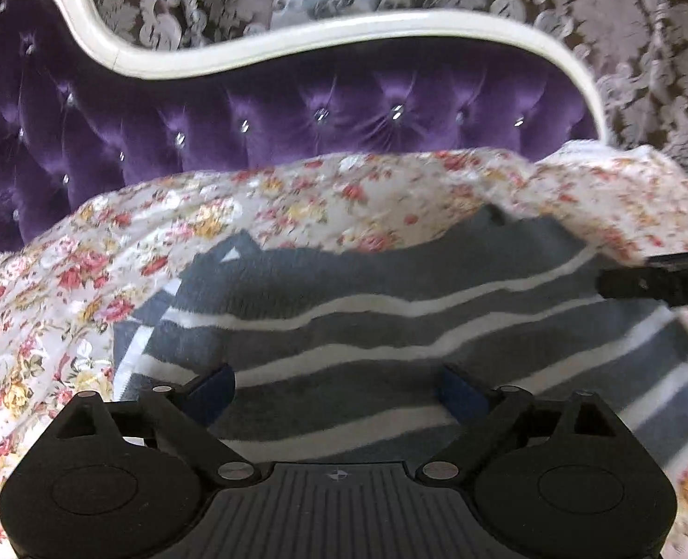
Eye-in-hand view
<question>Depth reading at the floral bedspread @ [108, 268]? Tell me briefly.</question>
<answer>In this image, the depth of the floral bedspread @ [108, 268] is roughly 24.4 cm.</answer>
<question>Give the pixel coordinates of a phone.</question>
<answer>I can't spot any phone.</answer>
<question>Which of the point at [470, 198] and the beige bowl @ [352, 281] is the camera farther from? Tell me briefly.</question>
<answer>There isn't a beige bowl in this view.</answer>
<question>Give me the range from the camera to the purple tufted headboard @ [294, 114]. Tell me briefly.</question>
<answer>The purple tufted headboard @ [294, 114] sits 38.4 cm from the camera.</answer>
